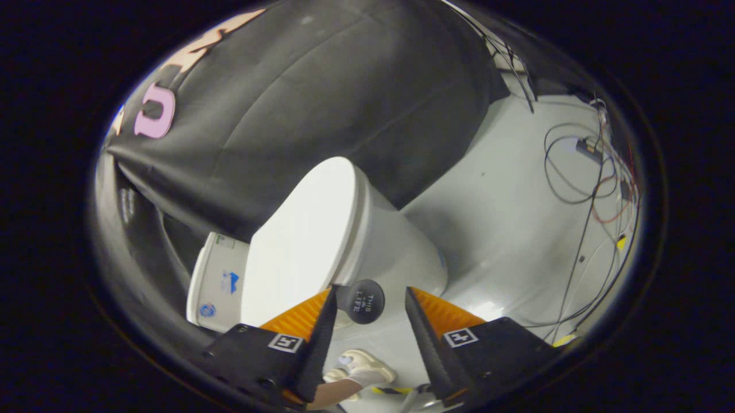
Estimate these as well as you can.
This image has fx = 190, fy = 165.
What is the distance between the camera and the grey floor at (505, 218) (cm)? 28.5 cm
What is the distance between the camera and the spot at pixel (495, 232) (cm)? 28.9 cm
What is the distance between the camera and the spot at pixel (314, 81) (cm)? 30.8 cm
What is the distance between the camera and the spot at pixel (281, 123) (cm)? 38.0 cm
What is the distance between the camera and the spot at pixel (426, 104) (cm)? 37.0 cm
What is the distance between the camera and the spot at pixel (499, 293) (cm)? 21.9 cm
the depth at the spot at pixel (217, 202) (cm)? 52.9 cm
